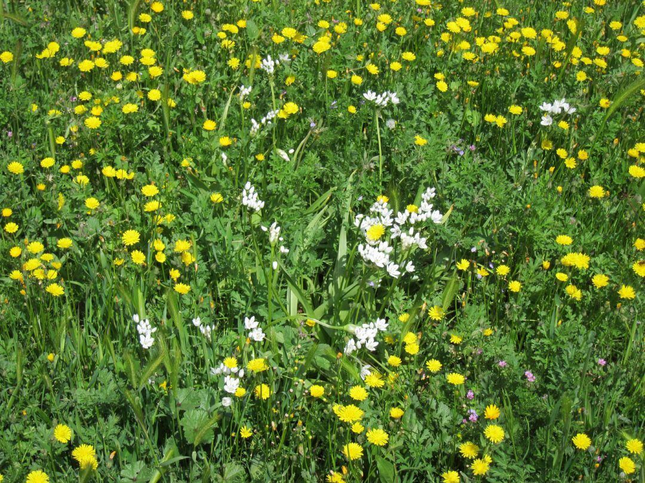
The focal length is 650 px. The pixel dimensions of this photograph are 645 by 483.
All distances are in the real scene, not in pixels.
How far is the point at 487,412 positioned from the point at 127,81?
2.51 meters

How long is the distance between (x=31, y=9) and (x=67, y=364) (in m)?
2.59

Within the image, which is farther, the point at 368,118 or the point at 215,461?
the point at 368,118

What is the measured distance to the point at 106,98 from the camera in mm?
3283

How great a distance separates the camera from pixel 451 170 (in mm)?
3170

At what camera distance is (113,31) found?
390cm

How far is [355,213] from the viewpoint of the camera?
123 inches

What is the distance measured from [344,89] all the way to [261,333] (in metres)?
1.73

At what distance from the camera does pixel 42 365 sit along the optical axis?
2.27 metres

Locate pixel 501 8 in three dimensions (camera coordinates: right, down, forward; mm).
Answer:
(1137, -1483, 4145)

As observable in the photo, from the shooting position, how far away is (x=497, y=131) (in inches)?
140

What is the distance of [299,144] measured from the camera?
3.41m

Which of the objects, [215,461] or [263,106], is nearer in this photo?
[215,461]

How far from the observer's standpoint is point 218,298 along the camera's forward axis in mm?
2807

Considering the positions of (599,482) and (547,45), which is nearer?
(599,482)

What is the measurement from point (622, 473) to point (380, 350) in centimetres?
95

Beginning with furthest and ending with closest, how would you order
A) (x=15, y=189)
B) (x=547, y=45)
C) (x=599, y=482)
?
(x=547, y=45)
(x=15, y=189)
(x=599, y=482)

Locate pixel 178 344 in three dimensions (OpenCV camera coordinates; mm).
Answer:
(-523, 375, 2375)

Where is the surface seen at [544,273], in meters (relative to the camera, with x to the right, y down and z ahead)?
(0.96, 0.14, 2.82)

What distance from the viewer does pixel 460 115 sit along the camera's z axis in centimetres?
347

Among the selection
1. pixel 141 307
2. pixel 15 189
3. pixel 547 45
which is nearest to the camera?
pixel 141 307

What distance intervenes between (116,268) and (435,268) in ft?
4.54

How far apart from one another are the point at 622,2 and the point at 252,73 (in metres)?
2.71
